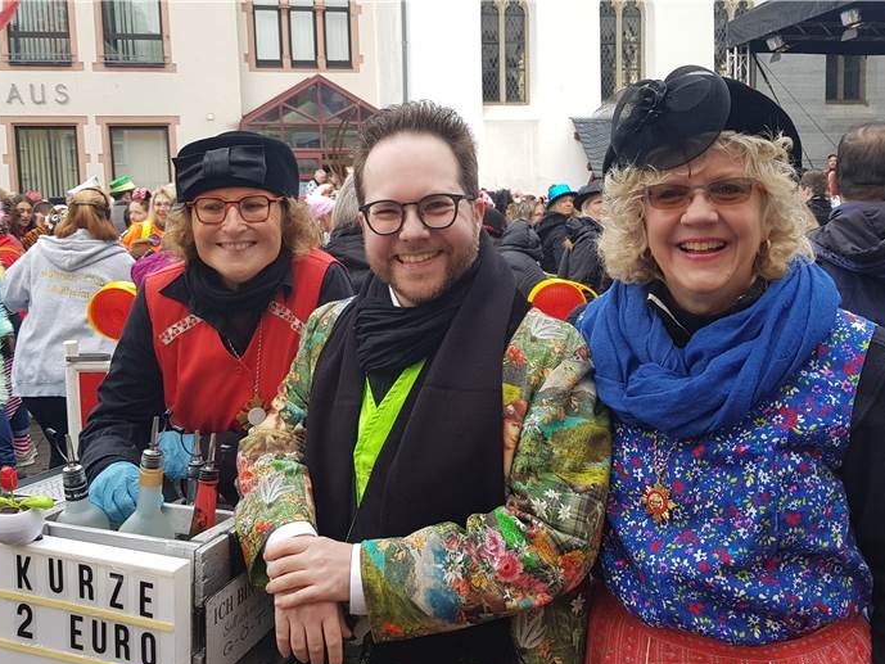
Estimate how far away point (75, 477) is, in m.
1.98
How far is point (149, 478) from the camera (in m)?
1.91
